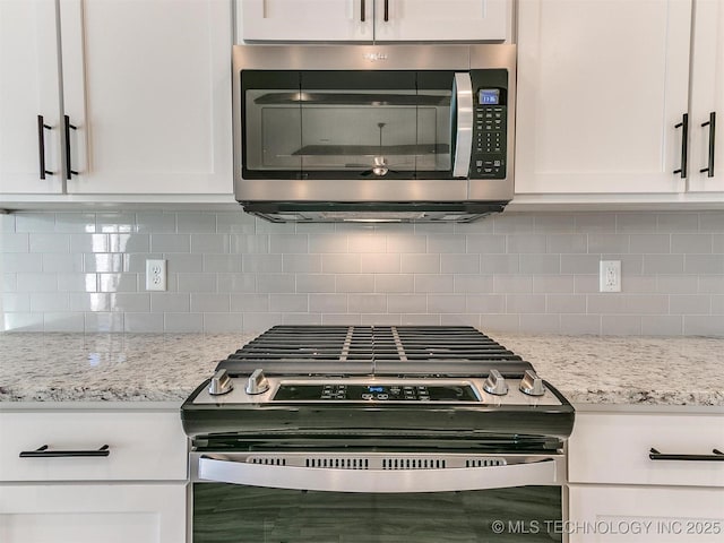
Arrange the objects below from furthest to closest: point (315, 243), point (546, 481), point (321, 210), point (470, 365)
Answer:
point (315, 243) > point (321, 210) > point (470, 365) > point (546, 481)

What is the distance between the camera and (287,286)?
62.7 inches

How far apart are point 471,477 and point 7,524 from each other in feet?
3.35

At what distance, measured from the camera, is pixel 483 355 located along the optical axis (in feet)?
3.76

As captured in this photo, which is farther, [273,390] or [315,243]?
[315,243]

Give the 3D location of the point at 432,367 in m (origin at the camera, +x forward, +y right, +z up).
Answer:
(1.08, 0.18, -0.24)

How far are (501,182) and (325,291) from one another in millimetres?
728

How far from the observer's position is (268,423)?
34.9 inches

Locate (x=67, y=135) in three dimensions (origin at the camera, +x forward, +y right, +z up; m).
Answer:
(1.23, -0.84, 0.39)

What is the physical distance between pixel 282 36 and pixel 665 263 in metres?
1.49

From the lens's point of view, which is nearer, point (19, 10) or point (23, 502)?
point (23, 502)

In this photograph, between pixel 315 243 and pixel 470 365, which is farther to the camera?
pixel 315 243

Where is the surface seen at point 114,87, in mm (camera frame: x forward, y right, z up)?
(1241, -708, 527)

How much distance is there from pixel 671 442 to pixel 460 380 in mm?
462

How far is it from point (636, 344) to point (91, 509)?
158 cm

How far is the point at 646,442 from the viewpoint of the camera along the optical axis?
94cm

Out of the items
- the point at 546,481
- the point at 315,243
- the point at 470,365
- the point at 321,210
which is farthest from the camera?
the point at 315,243

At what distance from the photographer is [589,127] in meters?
1.24

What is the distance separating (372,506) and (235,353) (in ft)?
1.76

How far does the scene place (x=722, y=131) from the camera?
4.00 ft

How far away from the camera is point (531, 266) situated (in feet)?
5.18

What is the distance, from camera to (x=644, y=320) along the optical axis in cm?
156

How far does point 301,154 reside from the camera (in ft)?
3.91
